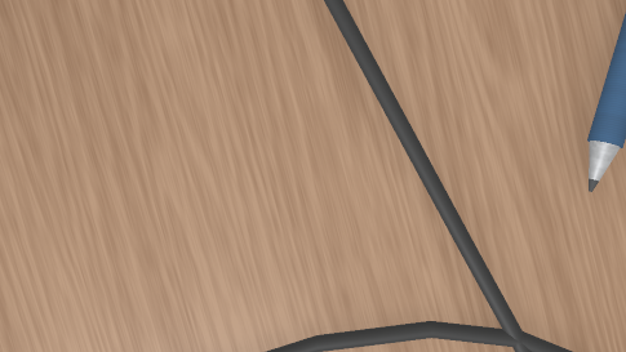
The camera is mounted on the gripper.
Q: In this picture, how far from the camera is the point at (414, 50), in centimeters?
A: 13.8
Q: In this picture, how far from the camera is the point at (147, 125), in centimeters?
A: 14.7
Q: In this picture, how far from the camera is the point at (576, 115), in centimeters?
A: 13.3
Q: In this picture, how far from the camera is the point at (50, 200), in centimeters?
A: 15.1
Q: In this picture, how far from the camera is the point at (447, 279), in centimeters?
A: 13.9
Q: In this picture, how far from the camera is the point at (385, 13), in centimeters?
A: 13.8
